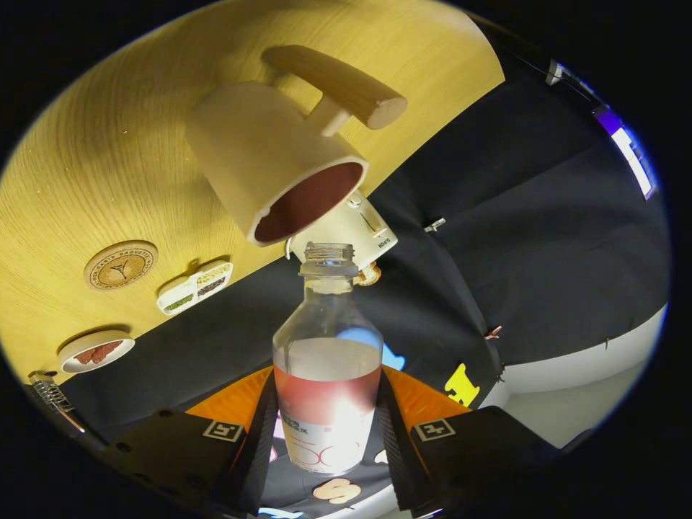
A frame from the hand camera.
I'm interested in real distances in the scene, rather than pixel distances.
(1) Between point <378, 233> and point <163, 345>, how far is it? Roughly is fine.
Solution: 0.65 metres or so.
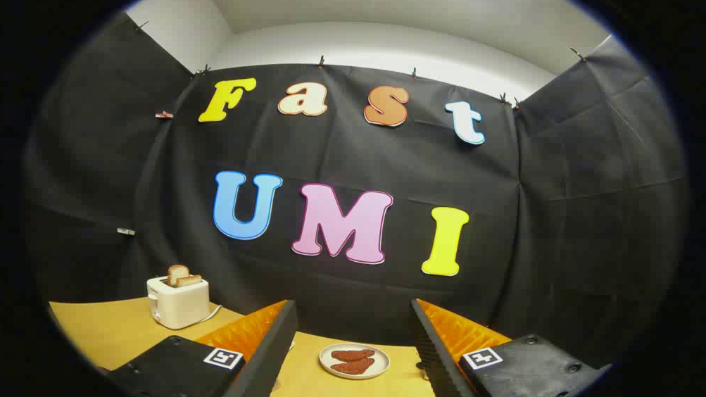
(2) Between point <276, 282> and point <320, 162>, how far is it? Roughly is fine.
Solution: 0.56 metres or so.
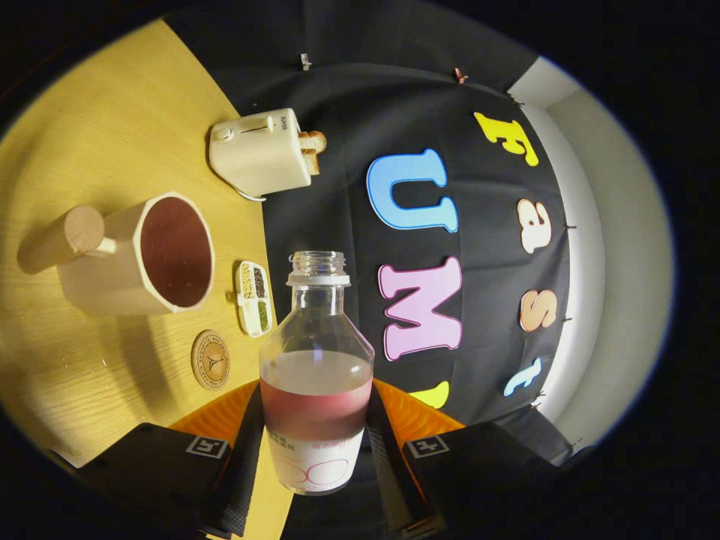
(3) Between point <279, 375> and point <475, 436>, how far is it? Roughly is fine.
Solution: 0.09 metres or so.
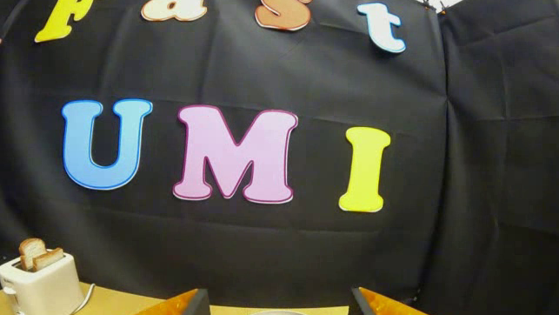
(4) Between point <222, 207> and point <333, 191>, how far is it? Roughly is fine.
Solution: 0.33 metres or so.
